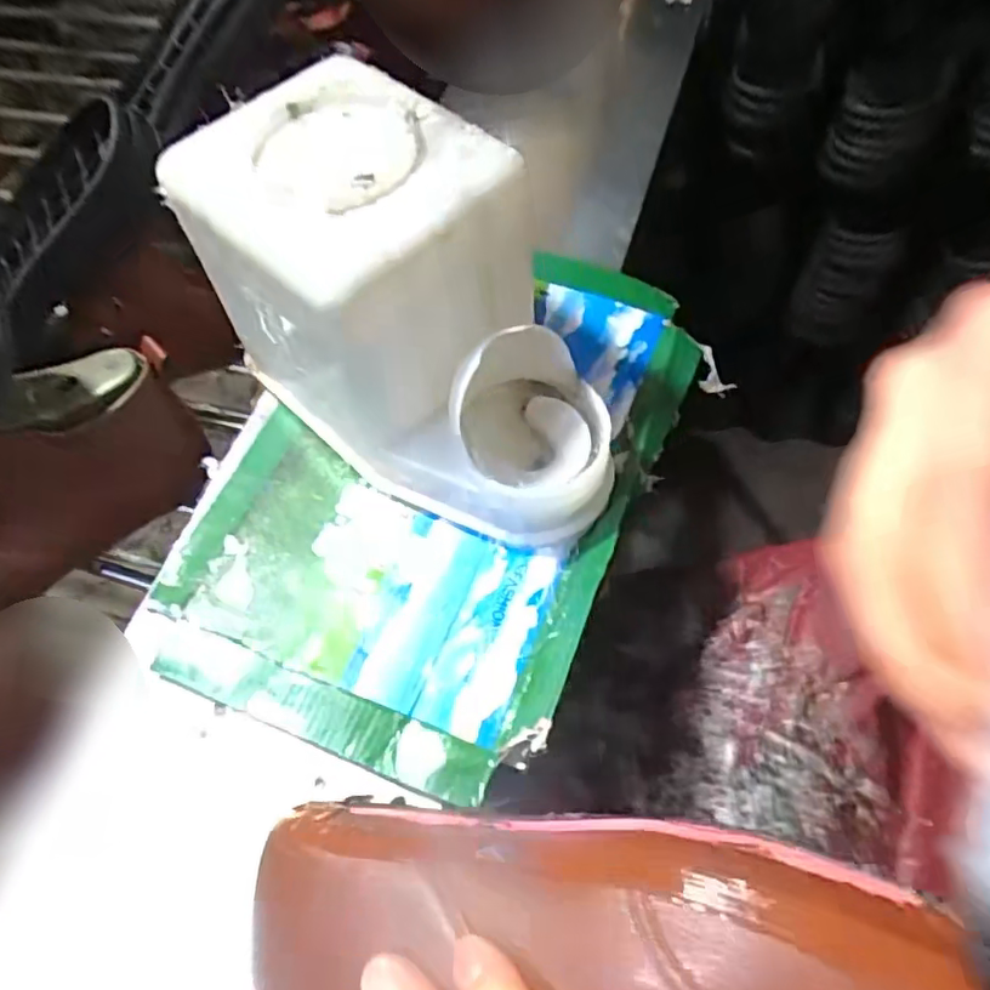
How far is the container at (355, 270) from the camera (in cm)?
38.7
